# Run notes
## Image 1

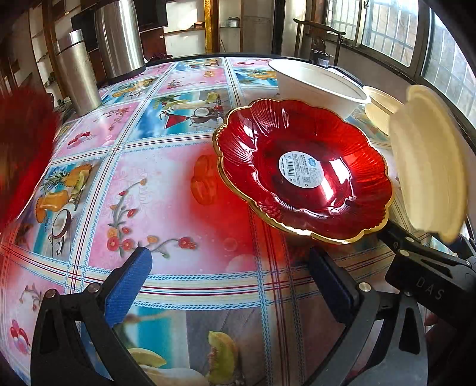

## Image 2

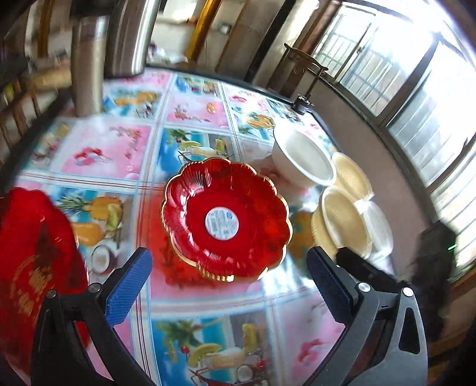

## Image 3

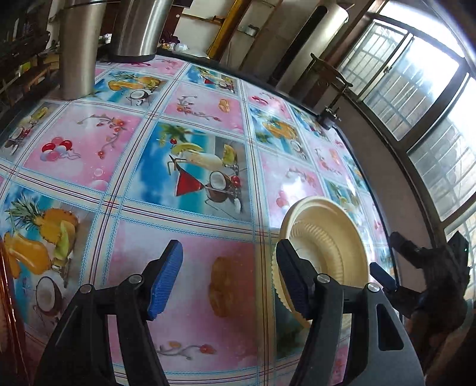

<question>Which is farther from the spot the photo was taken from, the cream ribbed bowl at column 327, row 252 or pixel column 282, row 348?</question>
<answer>the cream ribbed bowl at column 327, row 252</answer>
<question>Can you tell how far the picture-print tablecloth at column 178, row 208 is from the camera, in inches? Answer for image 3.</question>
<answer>6.5 inches</answer>
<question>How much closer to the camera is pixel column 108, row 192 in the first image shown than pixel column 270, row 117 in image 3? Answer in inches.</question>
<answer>8.5 inches</answer>
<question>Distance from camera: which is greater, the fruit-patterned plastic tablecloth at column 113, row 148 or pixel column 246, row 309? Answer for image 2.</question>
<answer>the fruit-patterned plastic tablecloth at column 113, row 148</answer>
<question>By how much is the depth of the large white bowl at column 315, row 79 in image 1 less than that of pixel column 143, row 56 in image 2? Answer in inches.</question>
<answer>4.5 inches</answer>
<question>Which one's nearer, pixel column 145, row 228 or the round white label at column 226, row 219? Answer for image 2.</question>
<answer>pixel column 145, row 228</answer>
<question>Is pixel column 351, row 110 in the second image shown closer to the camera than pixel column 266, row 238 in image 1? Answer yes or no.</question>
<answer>no</answer>
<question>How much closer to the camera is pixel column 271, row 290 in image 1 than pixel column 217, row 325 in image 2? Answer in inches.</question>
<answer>2.7 inches</answer>
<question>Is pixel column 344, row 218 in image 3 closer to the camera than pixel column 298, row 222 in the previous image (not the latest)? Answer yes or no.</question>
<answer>yes</answer>
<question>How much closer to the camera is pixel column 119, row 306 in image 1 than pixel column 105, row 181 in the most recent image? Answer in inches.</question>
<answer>3.3 inches</answer>
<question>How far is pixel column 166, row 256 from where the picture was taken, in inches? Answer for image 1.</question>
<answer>4.4 inches</answer>
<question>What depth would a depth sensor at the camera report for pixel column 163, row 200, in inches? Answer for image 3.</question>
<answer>6.4 inches</answer>
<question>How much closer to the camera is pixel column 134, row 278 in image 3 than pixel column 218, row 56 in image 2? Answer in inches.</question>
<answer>66.0 inches</answer>
